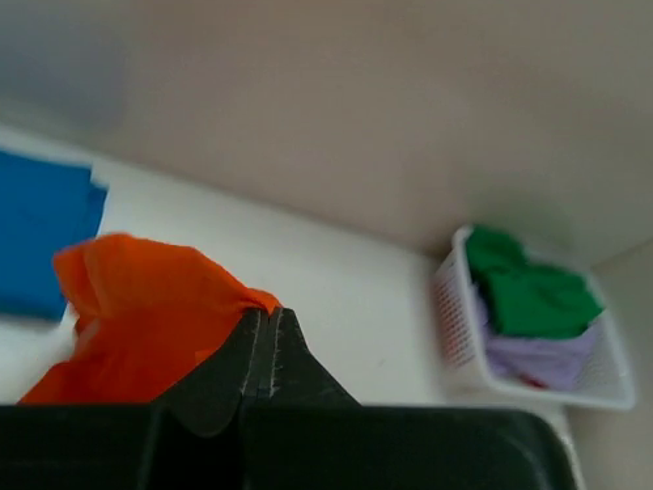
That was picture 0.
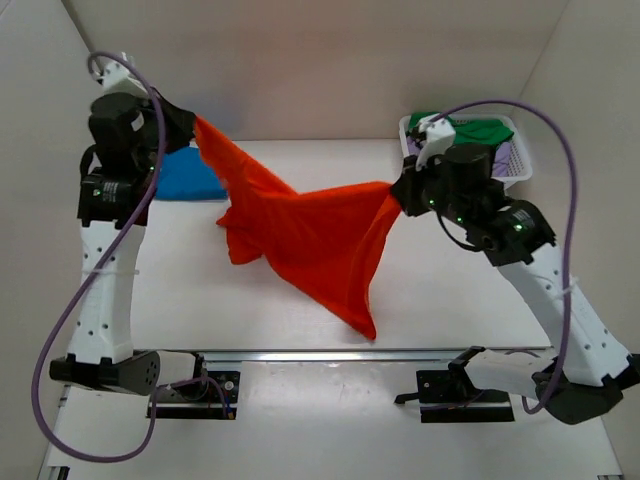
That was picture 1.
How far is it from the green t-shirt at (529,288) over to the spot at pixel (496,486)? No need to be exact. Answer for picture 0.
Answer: About 0.90 m.
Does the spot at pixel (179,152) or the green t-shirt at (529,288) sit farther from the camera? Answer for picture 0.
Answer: The green t-shirt at (529,288).
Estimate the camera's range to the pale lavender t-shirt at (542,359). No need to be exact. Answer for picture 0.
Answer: About 0.86 m.
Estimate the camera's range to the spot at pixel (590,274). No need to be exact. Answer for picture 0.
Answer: About 0.99 m.
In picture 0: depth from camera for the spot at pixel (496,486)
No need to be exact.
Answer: About 0.03 m.
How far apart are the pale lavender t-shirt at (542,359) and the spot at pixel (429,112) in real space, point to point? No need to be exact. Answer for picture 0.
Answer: About 0.47 m.
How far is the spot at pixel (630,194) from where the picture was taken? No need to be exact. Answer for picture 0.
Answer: About 0.81 m.
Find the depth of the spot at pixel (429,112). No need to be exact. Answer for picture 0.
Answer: About 0.65 m.
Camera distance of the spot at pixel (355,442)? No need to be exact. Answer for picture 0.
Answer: About 0.03 m.
